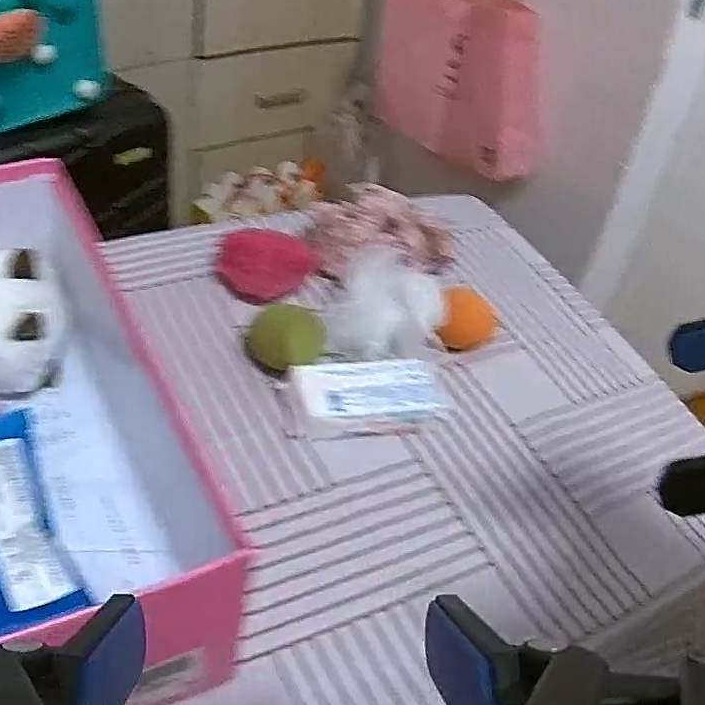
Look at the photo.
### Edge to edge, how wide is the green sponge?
~0.048 meters

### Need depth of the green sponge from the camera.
~0.428 meters

